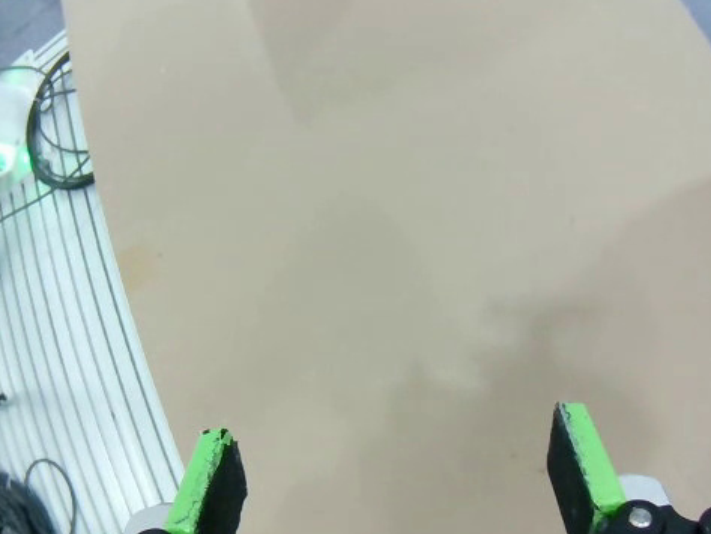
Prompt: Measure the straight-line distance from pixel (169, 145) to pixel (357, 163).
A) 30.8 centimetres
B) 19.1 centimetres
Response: B

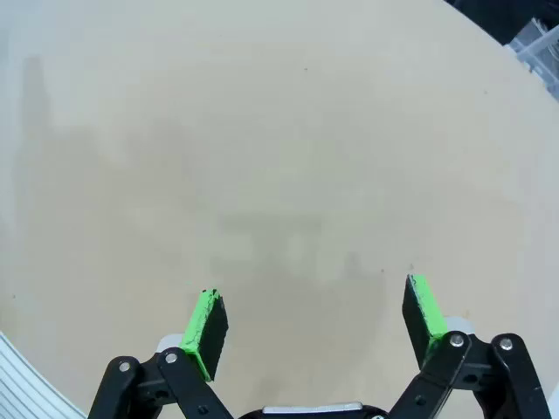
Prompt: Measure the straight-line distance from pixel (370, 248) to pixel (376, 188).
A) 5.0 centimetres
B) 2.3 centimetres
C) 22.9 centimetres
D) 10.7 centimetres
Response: A

